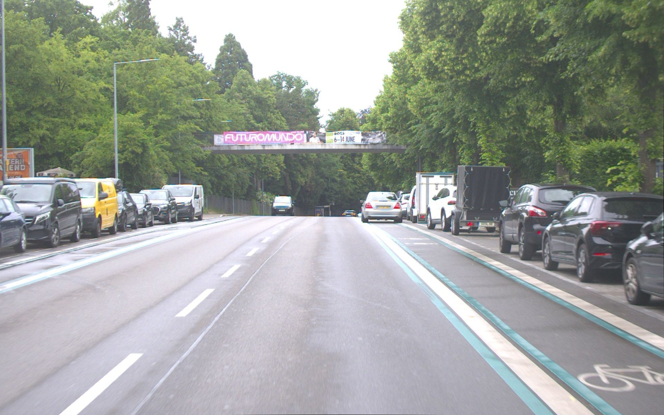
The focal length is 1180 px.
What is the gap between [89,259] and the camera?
25.4 metres

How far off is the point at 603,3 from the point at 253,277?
11090 mm

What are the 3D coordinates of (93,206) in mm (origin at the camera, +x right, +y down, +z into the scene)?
(-7581, 116, 38098)

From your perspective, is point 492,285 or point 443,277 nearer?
point 492,285

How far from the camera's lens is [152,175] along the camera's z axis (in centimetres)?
7684

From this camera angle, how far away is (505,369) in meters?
9.83

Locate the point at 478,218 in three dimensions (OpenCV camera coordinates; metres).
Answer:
(4.53, 0.44, 36.20)

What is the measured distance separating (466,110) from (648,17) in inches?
1394

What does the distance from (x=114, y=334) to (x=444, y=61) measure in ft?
140

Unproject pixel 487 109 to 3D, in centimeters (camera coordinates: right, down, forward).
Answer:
(690, -408, 5177)

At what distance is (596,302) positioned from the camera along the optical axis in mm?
15362

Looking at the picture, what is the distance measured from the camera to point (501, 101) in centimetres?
5236

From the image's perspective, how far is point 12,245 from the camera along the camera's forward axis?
27.6 metres

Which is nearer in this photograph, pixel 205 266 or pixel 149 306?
pixel 149 306

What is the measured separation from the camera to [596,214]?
62.1 feet

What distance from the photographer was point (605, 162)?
51.2 metres

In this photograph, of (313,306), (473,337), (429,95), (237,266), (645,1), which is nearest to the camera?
(473,337)

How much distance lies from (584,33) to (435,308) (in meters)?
15.5

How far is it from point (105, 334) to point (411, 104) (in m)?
64.7

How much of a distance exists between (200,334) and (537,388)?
417cm

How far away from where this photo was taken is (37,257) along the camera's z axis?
86.2 ft

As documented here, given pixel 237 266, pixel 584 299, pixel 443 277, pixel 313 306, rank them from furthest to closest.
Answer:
pixel 237 266, pixel 443 277, pixel 584 299, pixel 313 306

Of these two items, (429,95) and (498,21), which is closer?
(498,21)
